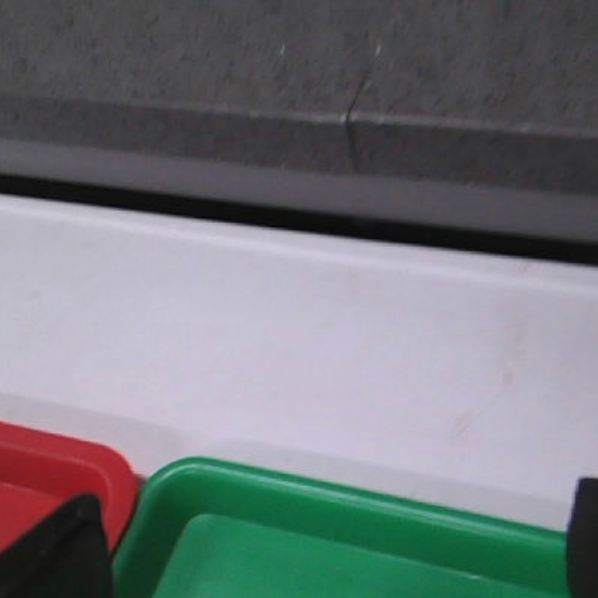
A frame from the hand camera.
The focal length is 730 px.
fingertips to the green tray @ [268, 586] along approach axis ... 19.3 centimetres
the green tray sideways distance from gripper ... 3.4 centimetres to the left
